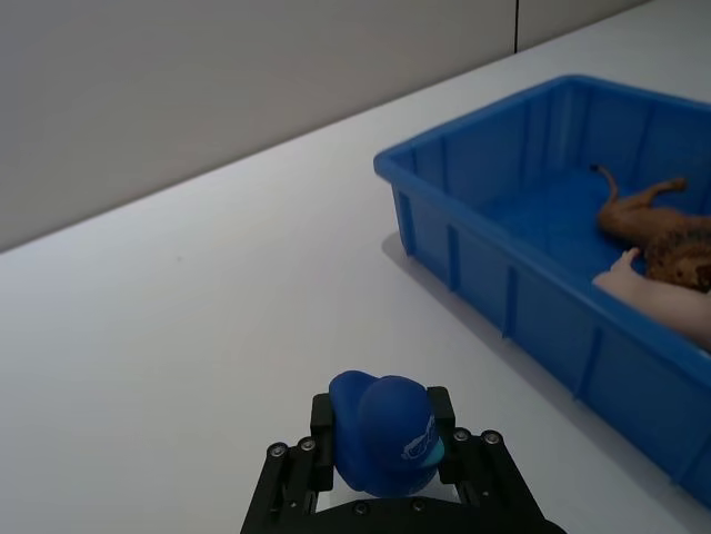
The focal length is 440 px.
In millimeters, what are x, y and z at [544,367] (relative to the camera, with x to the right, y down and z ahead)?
(93, 54, 217)

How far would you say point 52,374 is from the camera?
26.1cm

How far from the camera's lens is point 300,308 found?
0.909 feet

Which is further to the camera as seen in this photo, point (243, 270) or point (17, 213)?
point (17, 213)

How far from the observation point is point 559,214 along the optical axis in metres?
0.295

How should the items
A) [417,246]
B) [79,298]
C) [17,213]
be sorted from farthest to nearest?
[17,213]
[79,298]
[417,246]

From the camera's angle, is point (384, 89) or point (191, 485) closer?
point (191, 485)

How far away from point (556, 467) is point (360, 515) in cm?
11.5

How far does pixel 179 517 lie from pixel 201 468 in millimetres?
21

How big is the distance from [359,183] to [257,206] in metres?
0.090

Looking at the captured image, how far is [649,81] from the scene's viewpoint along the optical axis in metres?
0.452

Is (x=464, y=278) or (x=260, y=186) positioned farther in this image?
(x=260, y=186)

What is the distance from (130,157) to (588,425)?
1.375ft

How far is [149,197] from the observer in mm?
417

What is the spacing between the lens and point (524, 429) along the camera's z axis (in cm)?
19.7

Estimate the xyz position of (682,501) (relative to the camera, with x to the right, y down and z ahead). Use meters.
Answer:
(0.124, 0.092, 0.166)

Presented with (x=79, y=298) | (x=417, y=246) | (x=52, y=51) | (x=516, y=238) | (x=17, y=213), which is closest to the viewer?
(x=516, y=238)

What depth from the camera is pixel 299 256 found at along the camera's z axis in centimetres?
31.6

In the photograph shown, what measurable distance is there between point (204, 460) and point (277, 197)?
0.748 ft

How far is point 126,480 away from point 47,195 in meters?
0.294

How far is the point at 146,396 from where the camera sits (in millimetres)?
241

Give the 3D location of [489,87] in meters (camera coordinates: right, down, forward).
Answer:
(0.155, -0.203, 0.513)

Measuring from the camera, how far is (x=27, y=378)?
261 mm
